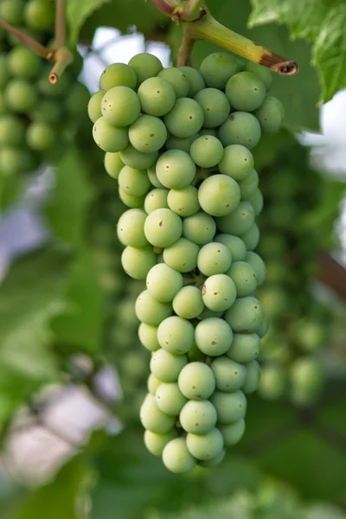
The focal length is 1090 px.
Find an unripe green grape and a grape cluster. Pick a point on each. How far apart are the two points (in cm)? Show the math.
Unripe green grape: pixel (120, 105), depth ≈ 38.2 cm
Grape cluster: pixel (192, 240), depth ≈ 39.7 cm
Gap in the image plane ≈ 5.3 cm
Depth gap = 39.7 - 38.2 = 1.5 cm
Total distance = √(gap in the image plane² + depth gap²) = √(5.3² + 1.5²) = 5.5 cm
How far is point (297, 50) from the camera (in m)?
0.48
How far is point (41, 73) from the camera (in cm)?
52.5
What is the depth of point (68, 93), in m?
0.53
